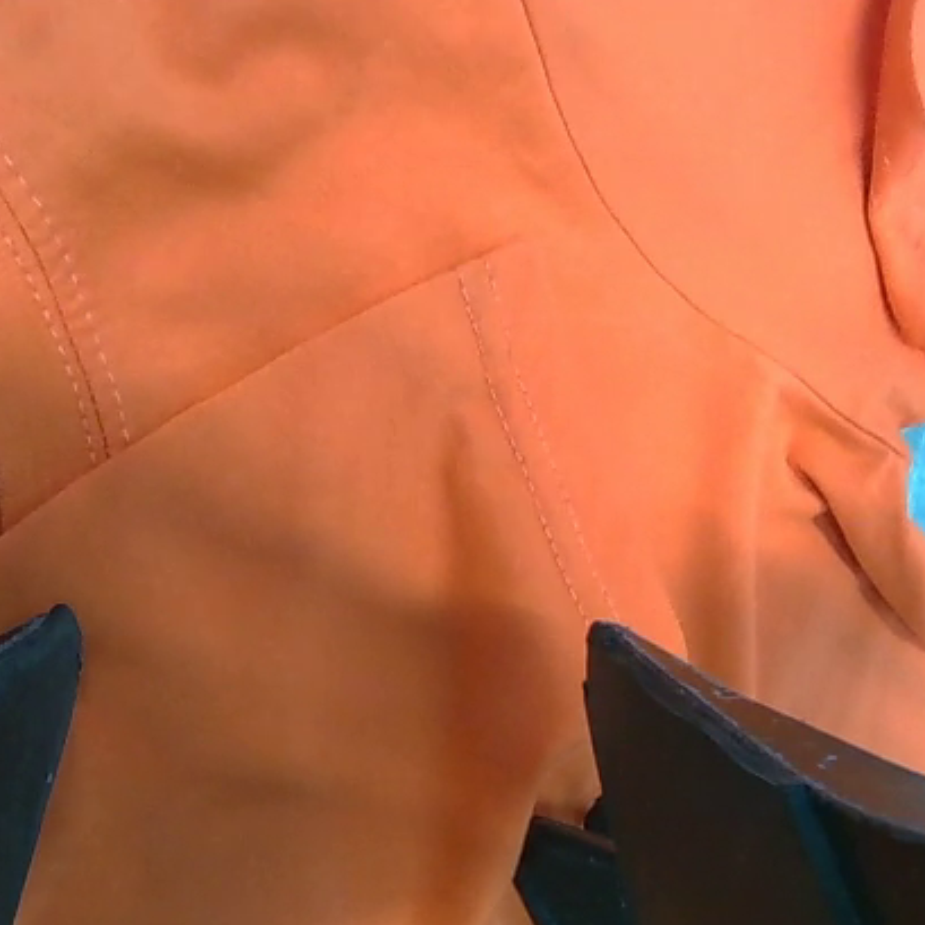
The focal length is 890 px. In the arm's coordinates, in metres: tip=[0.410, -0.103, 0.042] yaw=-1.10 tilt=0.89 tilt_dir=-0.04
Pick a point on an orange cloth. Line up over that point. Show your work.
Orange cloth: pixel (349, 340)
Where the gripper would land: (259, 605)
Error right in the picture ≈ 0.018 m
Error up in the picture ≈ 0.050 m
Picture right, in the arm's axes = (cos(yaw), sin(yaw)) = (cos(-1.10), sin(-1.10)) = (0.454, -0.891)
Picture up, in the arm's axes = (-sin(yaw), cos(yaw)) = (0.891, 0.454)
Move = error right × picture right + error up × picture up = 0.018 × (0.454, -0.891) + 0.050 × (0.891, 0.454) = (0.053, 0.007) m
Goal = tip + move = (0.410, -0.103) + (0.053, 0.007) = (0.463, -0.096) m
Length of the move = √(0.053² + 0.007²) = 0.053 m
Lined up already (within 0.02 m)? 0.053 ≥ 0.02, so no
